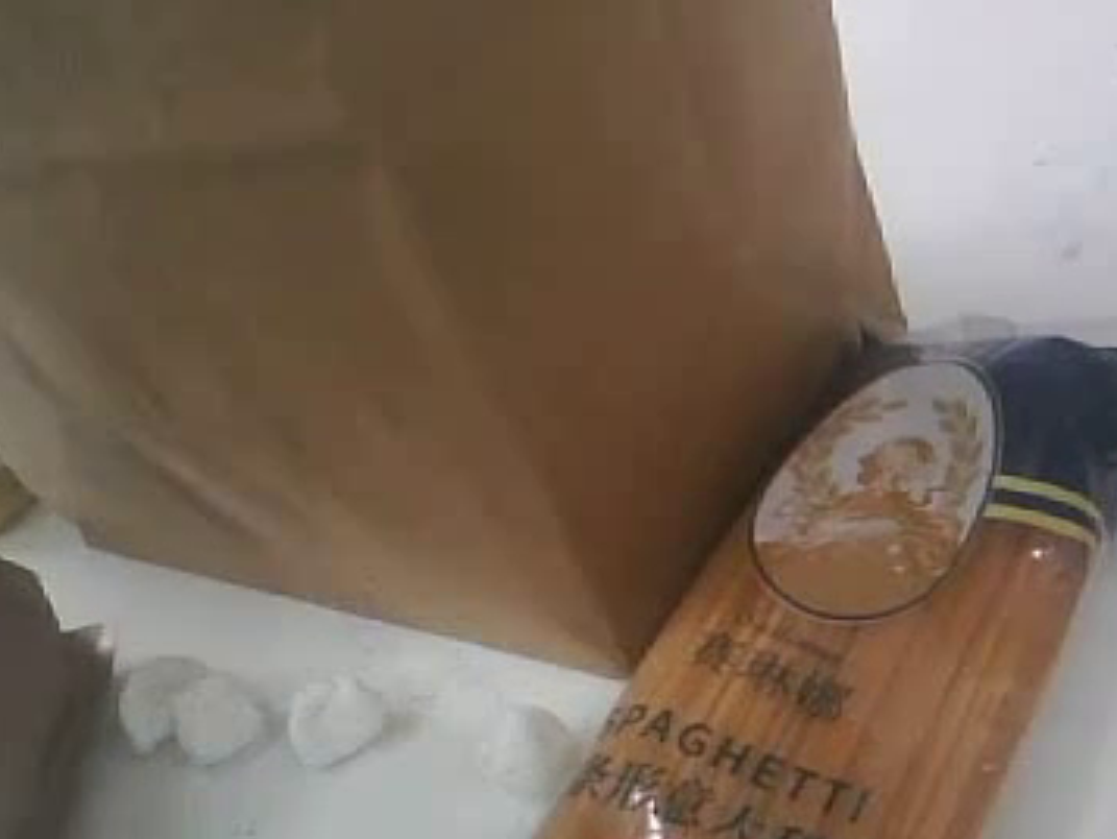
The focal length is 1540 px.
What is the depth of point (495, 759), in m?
0.338
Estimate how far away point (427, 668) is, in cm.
37.1
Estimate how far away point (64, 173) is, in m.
0.281
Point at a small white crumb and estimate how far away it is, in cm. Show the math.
Position in the image: (333, 712)
Edge pixels: (292, 739), (376, 697)
Span in pixels = √((376 − 292)² + (739 − 697)²) = 94 px
True span ≈ 2.1 cm
Distance from the camera = focal length × true span / span in pixels = 1540 × 2.1 / 94 = 34.4 cm
